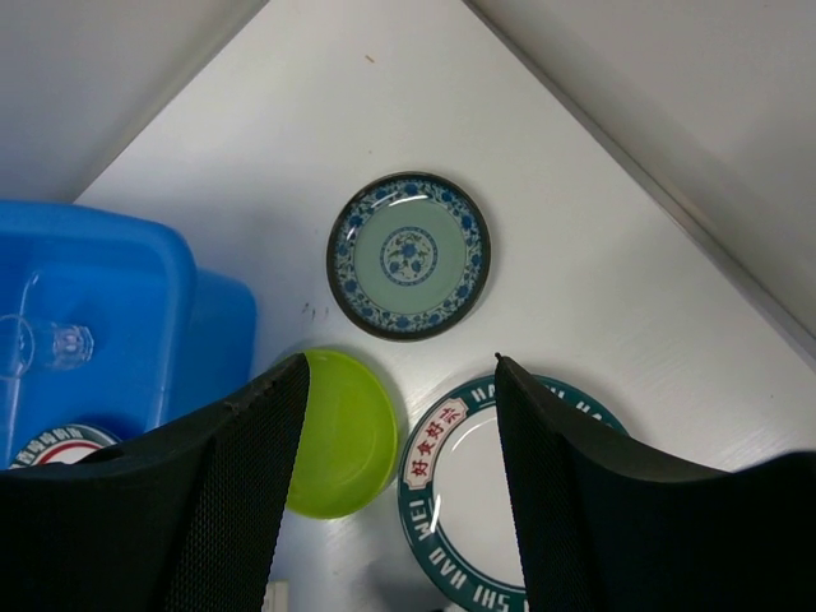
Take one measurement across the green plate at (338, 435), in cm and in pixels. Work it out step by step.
Physical size ≈ 13.9 cm
Edge pixels: (338, 516), (355, 360)
Size in pixels = sqrt((355 - 338)^2 + (516 - 360)^2) = 157 px
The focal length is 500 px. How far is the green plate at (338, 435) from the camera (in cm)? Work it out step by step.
Depth = focal length * physical size / size in pixels = 500 * 13.9 / 157 = 44.3 cm
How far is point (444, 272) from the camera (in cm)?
44.0
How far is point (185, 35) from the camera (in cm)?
52.2
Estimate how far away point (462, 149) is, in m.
0.448
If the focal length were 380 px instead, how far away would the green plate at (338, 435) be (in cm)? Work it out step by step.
Depth = focal length * physical size / size in pixels = 380 * 13.9 / 157 = 33.6 cm
